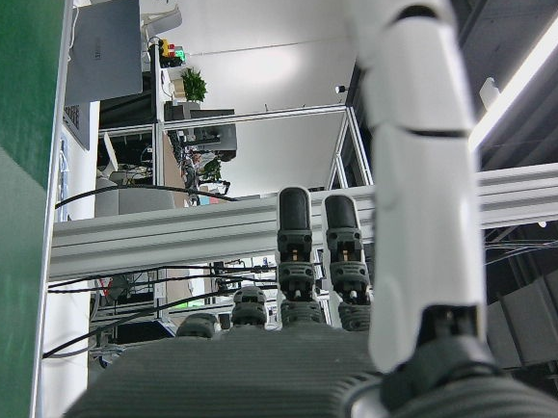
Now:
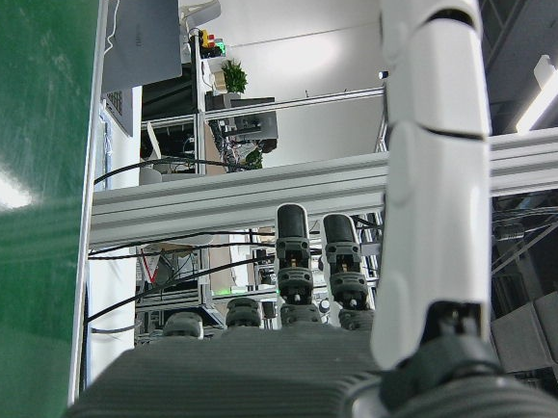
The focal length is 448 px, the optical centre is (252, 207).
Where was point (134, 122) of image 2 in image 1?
[91, 136]
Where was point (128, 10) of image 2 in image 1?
[88, 22]
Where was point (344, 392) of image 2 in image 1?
on the gripper
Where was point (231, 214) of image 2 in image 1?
[196, 248]
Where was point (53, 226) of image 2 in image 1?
[15, 276]
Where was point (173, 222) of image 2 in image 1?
[136, 256]
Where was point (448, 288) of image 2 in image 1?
on the gripper
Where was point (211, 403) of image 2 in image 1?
on the gripper
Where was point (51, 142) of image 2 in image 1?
[14, 187]
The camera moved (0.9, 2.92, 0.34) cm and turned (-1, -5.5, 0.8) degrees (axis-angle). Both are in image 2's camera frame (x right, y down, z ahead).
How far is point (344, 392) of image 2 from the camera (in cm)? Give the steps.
Same point in image 1: it moves with the camera, so can't triangulate
Estimated depth ≈ 7.4 cm
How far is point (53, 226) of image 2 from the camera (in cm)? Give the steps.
Same point in image 1: (15, 276)
Lens distortion: small
Without the rotation = (15, 276) rotated by (1, 5.5, -0.8) degrees = (69, 268)
Shift in y = 268 - 226 = 42 px
Pixels from centre = 268 - 207 = 61 px
Depth = (focal length * move down - pixels from centre * move ahead) / shift = (448 * 2.92 - 61 * 0.34) / 42 = (1308.16 - 20.74) / 42 = 1287.42 / 42 = 30.7 cm
